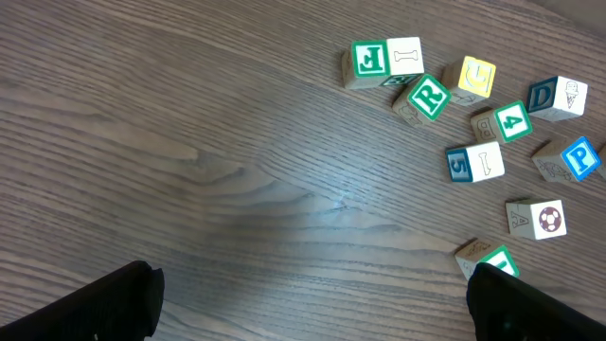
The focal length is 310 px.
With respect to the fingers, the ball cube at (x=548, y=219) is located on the right.
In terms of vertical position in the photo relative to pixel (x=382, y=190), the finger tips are further down.
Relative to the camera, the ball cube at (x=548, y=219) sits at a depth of 25.9 cm.
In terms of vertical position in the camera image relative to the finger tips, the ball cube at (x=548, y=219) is further up.
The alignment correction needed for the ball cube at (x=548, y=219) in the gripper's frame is 20.9 cm to the right and 7.9 cm down.
